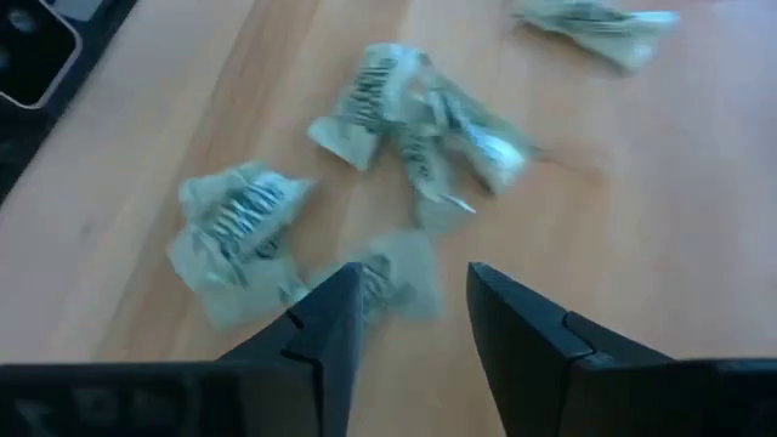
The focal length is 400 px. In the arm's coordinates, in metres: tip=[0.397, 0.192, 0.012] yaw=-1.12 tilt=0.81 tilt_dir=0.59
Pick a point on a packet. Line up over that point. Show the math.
Packet: at (346, 132)
Going straight down, the gripper lands at: (428, 299)
Gap right in the image: about -0.028 m
Gap up in the image: about 0.062 m
Image right, in the arm's axes = (cos(yaw), sin(yaw)) = (cos(-1.12), sin(-1.12)) = (0.436, -0.900)
Image up, in the arm's axes = (-sin(yaw), cos(yaw)) = (0.900, 0.436)
Move = gap right * image right + gap up * image up = -0.028 * (0.436, -0.900) + 0.062 * (0.900, 0.436) = (0.044, 0.052) m
New position = tip + move = (0.397, 0.192) + (0.044, 0.052) = (0.441, 0.244) m
Distance to move = sqrt(0.044^2 + 0.052^2) = 0.068 m
Lined up before the move (within 0.02 m)? 0.068 >= 0.02, so no
